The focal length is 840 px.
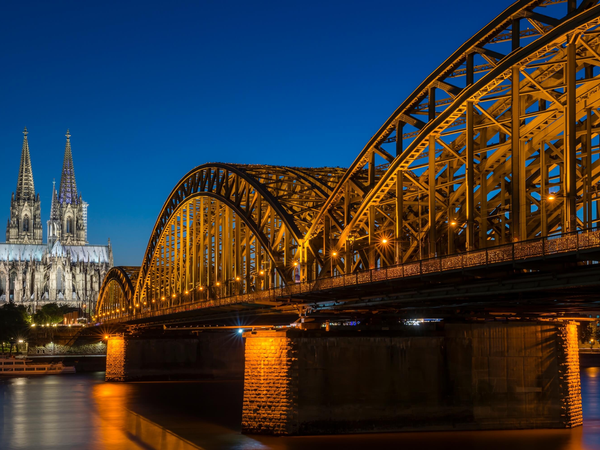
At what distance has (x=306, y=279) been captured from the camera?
2356 inches

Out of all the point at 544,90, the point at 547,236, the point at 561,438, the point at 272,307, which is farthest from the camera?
the point at 272,307

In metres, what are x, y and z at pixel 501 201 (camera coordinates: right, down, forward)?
(10.75, -1.25, 44.61)

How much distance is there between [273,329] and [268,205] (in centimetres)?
2457

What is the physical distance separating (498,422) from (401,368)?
6161 mm

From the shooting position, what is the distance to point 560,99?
39.7 m

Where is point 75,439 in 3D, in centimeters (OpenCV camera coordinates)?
(-1405, 1346, 5254)

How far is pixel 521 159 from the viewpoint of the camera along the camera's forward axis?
38.7m

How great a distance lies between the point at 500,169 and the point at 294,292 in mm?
15032

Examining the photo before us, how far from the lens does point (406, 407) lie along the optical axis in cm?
4602

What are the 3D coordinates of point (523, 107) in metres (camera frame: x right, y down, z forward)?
(11.88, -6.26, 44.35)

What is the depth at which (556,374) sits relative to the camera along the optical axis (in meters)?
47.8

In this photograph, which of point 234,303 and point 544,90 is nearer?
point 544,90

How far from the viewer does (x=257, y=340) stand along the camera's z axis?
4799cm

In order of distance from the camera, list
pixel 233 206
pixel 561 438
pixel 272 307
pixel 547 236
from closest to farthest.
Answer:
pixel 547 236
pixel 561 438
pixel 272 307
pixel 233 206

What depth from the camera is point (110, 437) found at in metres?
53.2

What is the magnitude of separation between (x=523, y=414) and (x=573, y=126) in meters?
20.2

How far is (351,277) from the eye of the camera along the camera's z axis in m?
45.5

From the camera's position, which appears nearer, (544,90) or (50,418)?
(544,90)

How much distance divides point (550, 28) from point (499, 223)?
53.3 ft

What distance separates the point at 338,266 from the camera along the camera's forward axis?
195 ft

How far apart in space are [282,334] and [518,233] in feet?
51.4

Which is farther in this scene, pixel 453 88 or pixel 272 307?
pixel 272 307
